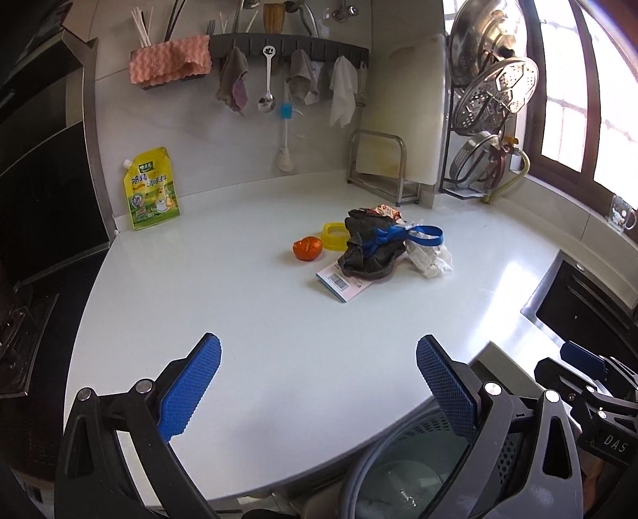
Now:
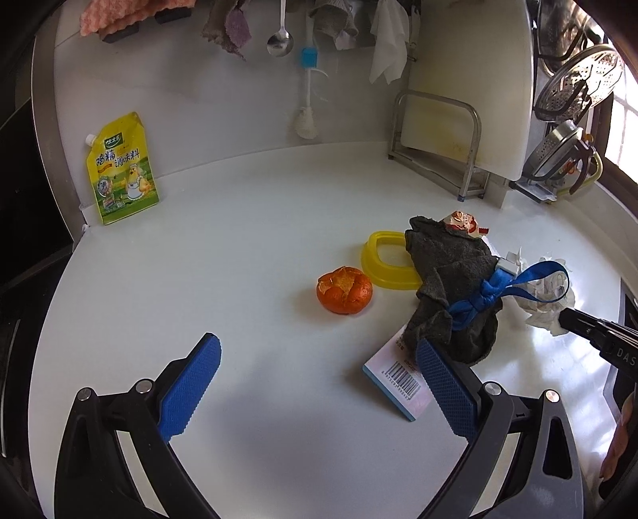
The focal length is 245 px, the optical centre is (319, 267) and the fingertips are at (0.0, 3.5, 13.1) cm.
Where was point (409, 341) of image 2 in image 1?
[340, 262]
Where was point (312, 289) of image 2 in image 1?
[290, 252]
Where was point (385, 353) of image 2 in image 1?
[328, 269]
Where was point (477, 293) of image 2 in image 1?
[375, 236]
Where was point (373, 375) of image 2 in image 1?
[321, 278]
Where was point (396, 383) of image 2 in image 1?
[333, 282]
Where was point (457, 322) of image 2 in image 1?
[366, 252]
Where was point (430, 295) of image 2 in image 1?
[352, 242]
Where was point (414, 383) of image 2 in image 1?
[344, 284]
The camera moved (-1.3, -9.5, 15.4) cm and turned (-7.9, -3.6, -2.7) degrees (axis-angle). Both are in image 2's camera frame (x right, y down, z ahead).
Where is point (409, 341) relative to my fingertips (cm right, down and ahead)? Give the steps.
In image 1: (340, 262)
Lens distortion: small
Corrected for the turn = (340, 262) rotated by (7.9, 3.6, 2.7) degrees = (357, 229)
Parallax in y = 229 − 341 = -112 px
Pixels from centre = 229 − 267 = -38 px
Depth = (focal length × move down − pixels from centre × move ahead) ÷ parallax = (245 × (-9.5) − (-38) × 15.4) ÷ (-112) = (-2327.5 − (-585.2)) ÷ (-112) = -1742.3 ÷ (-112) = 15.6 cm
Right of the camera ≈ 6.3 cm
Down from the camera ≈ 5.2 cm
From the fingertips = (right, down, depth) − fingertips = (6.3, 5.2, 15.6) − (0.0, 3.5, 13.1) = (6.3, 1.7, 2.5) cm
Between the fingers? no
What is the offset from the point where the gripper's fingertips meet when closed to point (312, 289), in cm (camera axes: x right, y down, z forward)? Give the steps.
In image 1: (290, 252)
Lens distortion: small
Corrected for the turn = (290, 252) rotated by (7.9, 3.6, 2.7) degrees = (307, 217)
Parallax in y = 217 − 289 = -72 px
Pixels from centre = 217 − 267 = -50 px
Depth = (focal length × move down − pixels from centre × move ahead) ÷ parallax = (245 × (-9.5) − (-50) × 15.4) ÷ (-72) = (-2327.5 − (-770)) ÷ (-72) = -1557.5 ÷ (-72) = 21.6 cm
Right of the camera = (x − centre x) × depth ÷ focal length = (312 − 319) × 21.6 ÷ 245 = -0.6 cm
Down from the camera = (y − centre y) × depth ÷ focal length = (289 − 267) × 21.6 ÷ 245 = 1.9 cm
From the fingertips = (right, down, depth) − fingertips = (-0.6, 1.9, 21.6) − (0.0, 3.5, 13.1) = (-0.6, -1.6, 8.5) cm
Between the fingers? no
